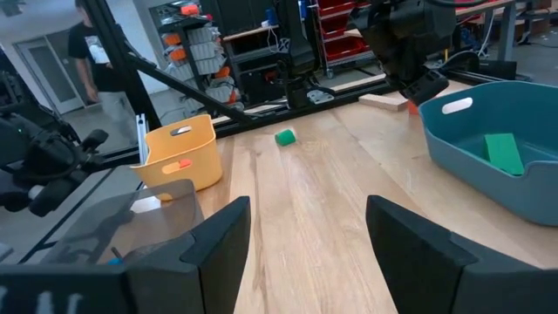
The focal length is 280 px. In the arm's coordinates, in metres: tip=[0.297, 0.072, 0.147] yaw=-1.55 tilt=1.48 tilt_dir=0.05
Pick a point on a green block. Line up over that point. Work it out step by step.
Green block: pixel (285, 138)
Where the gripper would land: below the image
Error right in the image ≈ -0.042 m
Error up in the image ≈ 0.425 m
Image right, in the arm's axes = (cos(yaw), sin(yaw)) = (cos(-1.55), sin(-1.55)) = (0.021, -1.000)
Image up, in the arm's axes = (-sin(yaw), cos(yaw)) = (1.000, 0.021)
Move = error right × image right + error up × image up = -0.042 × (0.021, -1.000) + 0.425 × (1.000, 0.021) = (0.424, 0.051) m
New position = tip + move = (0.297, 0.072) + (0.424, 0.051) = (0.721, 0.123) m
Distance to move = √(0.424² + 0.051²) = 0.427 m
Already lined up (within 0.02 m)? 0.427 ≥ 0.02, so no
